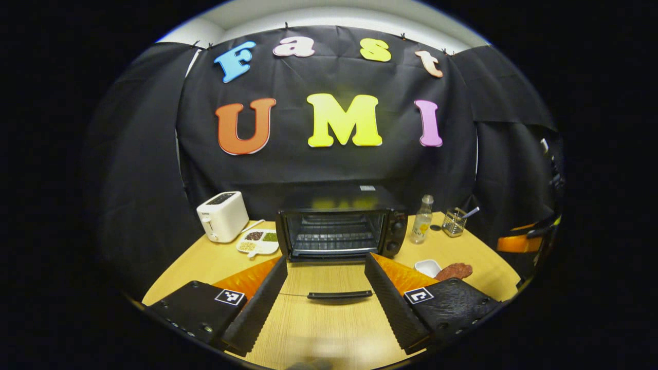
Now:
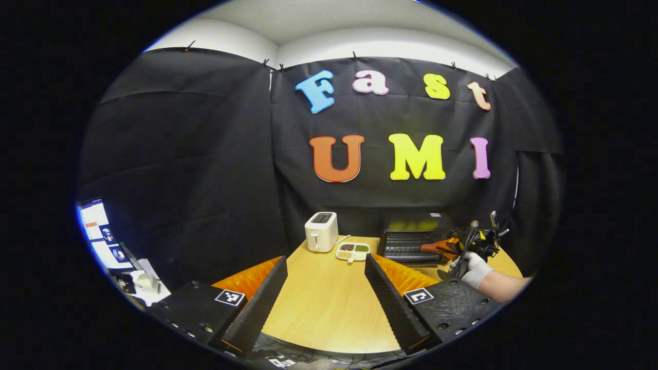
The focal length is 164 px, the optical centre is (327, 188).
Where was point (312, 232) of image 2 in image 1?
[204, 217]
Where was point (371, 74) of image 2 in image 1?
[299, 39]
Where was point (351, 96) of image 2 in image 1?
[269, 61]
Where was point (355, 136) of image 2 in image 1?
[266, 99]
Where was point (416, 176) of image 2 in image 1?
[343, 141]
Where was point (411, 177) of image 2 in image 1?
[336, 142]
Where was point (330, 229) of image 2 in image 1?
[225, 212]
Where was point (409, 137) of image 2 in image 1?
[333, 97]
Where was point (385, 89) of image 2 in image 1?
[311, 51]
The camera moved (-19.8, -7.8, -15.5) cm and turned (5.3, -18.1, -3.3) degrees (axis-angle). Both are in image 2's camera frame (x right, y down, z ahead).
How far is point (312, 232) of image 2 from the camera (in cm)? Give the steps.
Same point in image 1: (204, 217)
Lens distortion: too large to triangulate
Depth ≈ 67.4 cm
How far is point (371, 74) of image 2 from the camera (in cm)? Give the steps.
Same point in image 1: (299, 39)
Lens distortion: too large to triangulate
Depth ≈ 73.7 cm
